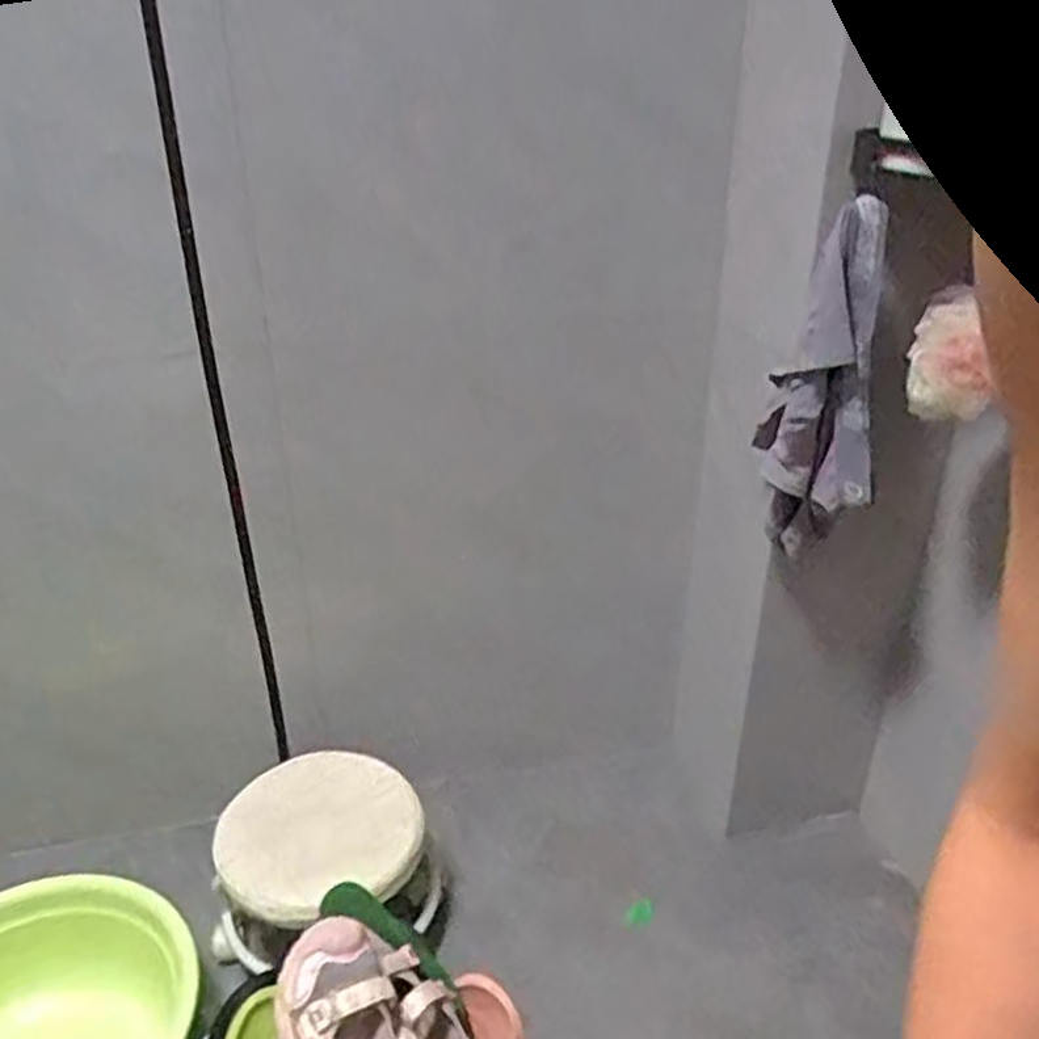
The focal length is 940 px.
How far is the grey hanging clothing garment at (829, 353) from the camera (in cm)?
99.3
